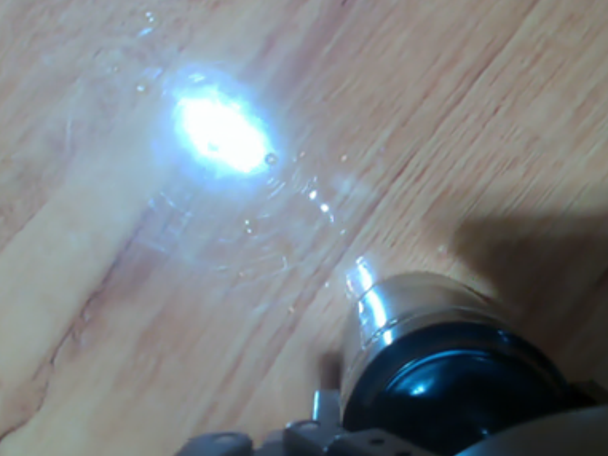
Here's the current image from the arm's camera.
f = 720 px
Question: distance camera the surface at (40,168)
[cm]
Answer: 30.2cm or so.

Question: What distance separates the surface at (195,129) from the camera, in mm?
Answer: The depth is 299mm.

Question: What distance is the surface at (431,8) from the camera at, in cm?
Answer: Its depth is about 29.3cm.

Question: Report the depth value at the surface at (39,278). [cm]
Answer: Looks like 30.5cm.

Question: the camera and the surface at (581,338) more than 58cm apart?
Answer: nope

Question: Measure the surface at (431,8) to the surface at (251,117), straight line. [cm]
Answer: Looks like 8.6cm.

